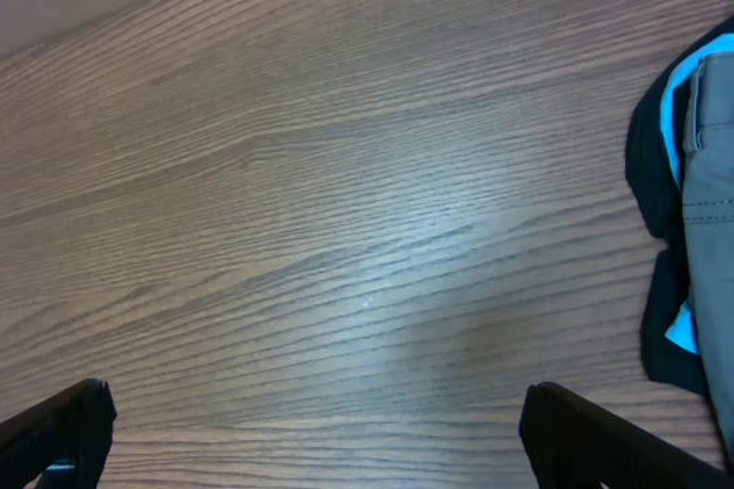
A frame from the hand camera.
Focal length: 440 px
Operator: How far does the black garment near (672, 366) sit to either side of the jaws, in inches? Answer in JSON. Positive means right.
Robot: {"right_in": 8.1}
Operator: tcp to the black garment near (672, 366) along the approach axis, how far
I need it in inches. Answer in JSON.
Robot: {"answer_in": 5.2}
